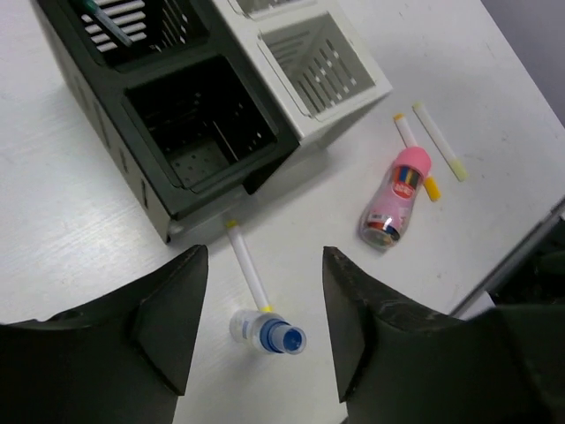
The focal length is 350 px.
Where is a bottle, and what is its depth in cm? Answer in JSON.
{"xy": [385, 218], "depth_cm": 36.8}
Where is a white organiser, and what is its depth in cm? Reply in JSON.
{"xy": [305, 49], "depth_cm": 32.6}
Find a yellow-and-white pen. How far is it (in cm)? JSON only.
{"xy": [401, 121], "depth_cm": 45.6}
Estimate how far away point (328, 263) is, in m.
0.131
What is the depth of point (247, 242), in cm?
36.0
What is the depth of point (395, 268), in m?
0.410
